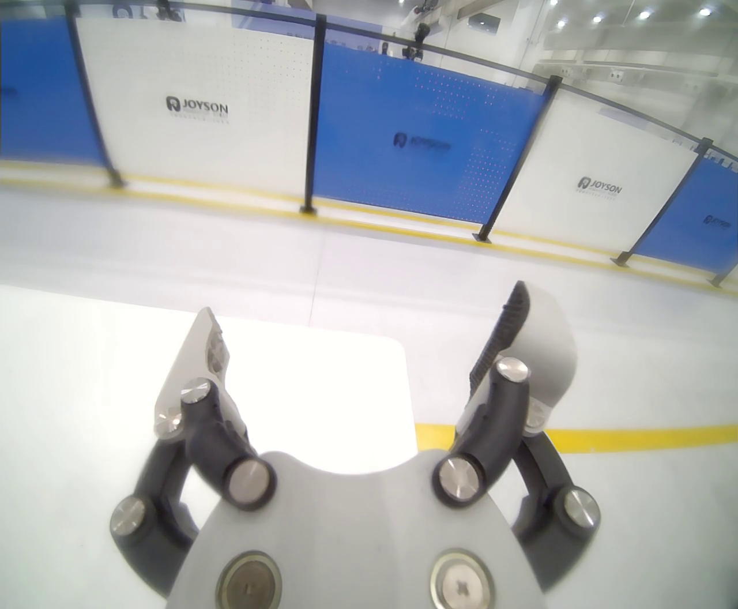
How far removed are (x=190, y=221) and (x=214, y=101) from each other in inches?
29.79

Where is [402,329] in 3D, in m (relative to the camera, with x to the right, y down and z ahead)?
(0.186, 0.188, 1.380)

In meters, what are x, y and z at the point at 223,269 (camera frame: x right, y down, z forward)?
(-0.764, -0.120, 1.487)

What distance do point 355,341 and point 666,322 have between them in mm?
2522

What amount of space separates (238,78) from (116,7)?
2.453ft

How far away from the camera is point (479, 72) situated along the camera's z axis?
1625mm

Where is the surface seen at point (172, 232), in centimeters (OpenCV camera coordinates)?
(-116.5, -35.4, 164.6)

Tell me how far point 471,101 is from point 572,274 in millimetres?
1454

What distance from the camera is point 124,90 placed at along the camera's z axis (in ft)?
5.245

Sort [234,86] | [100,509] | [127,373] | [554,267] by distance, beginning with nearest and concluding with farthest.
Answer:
[100,509] < [127,373] < [234,86] < [554,267]

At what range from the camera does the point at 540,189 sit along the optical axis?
2.082m

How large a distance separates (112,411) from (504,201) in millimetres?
2429

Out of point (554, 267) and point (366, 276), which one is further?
point (554, 267)

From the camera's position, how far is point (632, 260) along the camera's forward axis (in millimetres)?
2464

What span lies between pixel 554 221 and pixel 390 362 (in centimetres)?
248.3

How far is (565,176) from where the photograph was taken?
2.018 m

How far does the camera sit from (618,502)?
92.2 centimetres

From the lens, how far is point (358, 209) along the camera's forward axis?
2.144 m

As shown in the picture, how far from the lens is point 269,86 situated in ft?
5.329

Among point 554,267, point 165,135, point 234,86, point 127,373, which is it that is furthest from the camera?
point 554,267

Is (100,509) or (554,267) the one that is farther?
(554,267)

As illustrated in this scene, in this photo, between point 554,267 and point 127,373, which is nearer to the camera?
point 127,373

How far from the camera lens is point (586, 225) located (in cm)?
228.9
